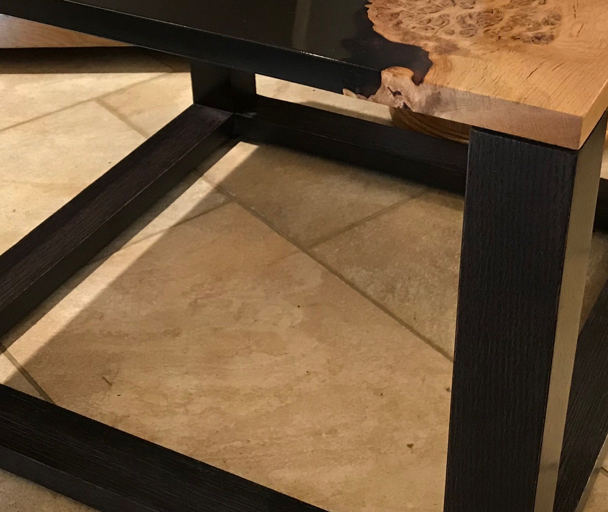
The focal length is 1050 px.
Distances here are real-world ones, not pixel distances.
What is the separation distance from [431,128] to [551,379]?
0.91 meters

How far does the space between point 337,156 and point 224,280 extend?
0.32 metres

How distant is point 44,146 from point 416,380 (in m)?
0.77

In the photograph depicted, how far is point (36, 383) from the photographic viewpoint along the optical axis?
1226 millimetres

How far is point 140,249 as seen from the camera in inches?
56.1

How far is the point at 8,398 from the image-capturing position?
114 centimetres

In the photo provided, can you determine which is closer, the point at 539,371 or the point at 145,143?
the point at 539,371

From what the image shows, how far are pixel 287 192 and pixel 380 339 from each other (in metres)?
0.34

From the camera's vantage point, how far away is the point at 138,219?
58.4 inches

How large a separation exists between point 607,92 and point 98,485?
2.12 feet

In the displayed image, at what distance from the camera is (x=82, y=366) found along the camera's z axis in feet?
4.09

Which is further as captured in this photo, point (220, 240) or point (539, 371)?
point (220, 240)

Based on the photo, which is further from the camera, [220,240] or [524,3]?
[220,240]

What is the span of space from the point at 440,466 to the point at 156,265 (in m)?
0.48

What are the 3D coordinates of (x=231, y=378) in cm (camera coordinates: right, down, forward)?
(-8, 14, 123)

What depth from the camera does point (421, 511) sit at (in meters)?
1.07

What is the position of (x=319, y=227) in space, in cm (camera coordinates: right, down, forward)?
(2, -4, 146)

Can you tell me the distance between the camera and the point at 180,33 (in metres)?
0.72

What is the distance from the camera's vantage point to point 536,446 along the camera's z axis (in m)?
0.77

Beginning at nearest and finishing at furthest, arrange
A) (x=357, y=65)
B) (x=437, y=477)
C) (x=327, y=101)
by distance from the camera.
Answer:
1. (x=357, y=65)
2. (x=437, y=477)
3. (x=327, y=101)

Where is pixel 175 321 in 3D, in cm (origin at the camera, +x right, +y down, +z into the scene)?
(-16, 8, 131)

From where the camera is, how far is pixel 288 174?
1572 millimetres

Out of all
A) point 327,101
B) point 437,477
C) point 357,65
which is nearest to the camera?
point 357,65
